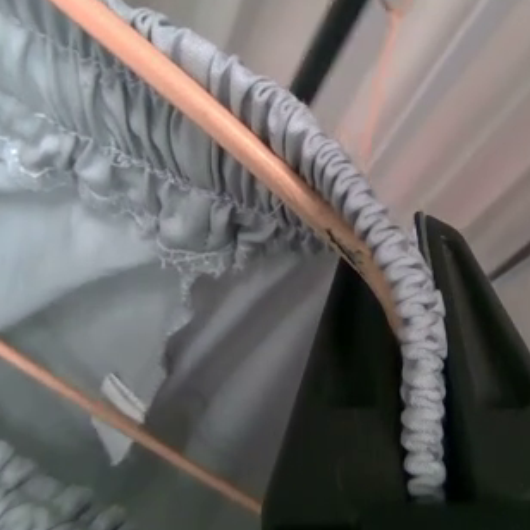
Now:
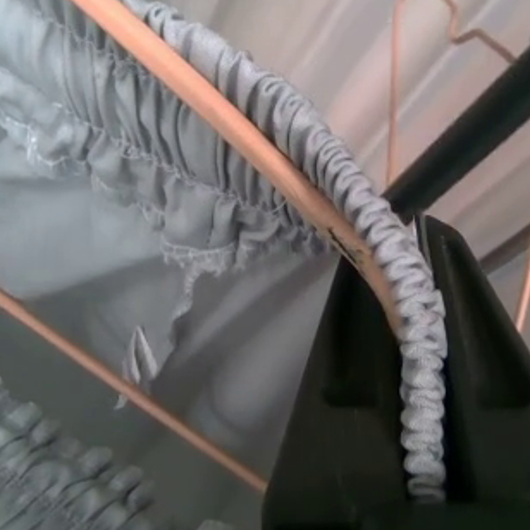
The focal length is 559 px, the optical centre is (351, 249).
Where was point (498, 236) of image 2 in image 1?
[511, 249]
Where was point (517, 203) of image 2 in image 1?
[526, 216]
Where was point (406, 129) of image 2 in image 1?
[412, 141]
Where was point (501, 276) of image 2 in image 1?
[510, 281]
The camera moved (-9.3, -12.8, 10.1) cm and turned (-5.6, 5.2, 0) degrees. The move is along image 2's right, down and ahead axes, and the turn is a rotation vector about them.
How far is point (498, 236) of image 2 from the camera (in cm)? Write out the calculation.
Match in image 1: (511, 249)
Lens distortion: small
Corrected for the turn = (511, 249) rotated by (5.6, -5.2, 0) degrees = (458, 195)
Parallax in y = 195 - 236 = -41 px
Pixels from centre = 195 - 249 = -54 px
Depth = (focal length × move down - pixels from centre × move ahead) / parallax = (559 × (-12.8) - (-54) × 10.1) / (-41) = (-7155.2 - (-545.4)) / (-41) = -6609.8 / (-41) = 161.2 cm
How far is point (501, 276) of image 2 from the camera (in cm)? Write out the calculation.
Match in image 1: (510, 281)
Lens distortion: small
Corrected for the turn = (510, 281) rotated by (5.6, -5.2, 0) degrees = (456, 226)
Parallax in y = 226 - 276 = -50 px
Pixels from centre = 226 - 249 = -23 px
Depth = (focal length × move down - pixels from centre × move ahead) / parallax = (559 × (-12.8) - (-23) × 10.1) / (-50) = (-7155.2 - (-232.3)) / (-50) = -6922.9 / (-50) = 138.5 cm
